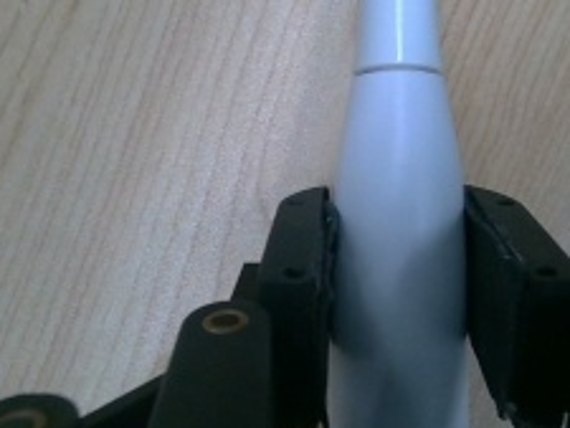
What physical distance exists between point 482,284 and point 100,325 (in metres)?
0.08

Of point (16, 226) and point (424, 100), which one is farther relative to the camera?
point (16, 226)

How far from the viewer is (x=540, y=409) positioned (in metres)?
0.07

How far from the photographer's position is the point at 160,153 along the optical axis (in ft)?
0.37

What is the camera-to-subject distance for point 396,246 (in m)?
0.08

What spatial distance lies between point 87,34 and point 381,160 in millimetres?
69

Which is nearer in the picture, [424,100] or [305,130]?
[424,100]

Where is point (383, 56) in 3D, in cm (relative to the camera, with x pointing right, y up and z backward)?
(1.6, 2.5, -8.5)

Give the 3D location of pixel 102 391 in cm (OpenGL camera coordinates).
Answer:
(-3.7, -3.6, -11.7)

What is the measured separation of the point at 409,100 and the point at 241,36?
4.3 cm

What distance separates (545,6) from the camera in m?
0.10

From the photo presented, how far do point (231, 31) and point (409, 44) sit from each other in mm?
42

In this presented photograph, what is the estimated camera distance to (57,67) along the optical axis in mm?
115

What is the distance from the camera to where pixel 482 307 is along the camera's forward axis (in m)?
0.08

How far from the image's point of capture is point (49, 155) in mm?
116

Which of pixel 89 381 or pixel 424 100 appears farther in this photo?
pixel 89 381

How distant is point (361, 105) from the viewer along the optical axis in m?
0.09

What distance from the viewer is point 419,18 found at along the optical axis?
85 millimetres

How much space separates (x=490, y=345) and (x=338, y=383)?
0.95 inches

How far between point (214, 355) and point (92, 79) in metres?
0.07

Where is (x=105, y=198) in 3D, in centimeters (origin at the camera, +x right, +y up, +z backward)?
(-3.6, 0.3, -11.5)
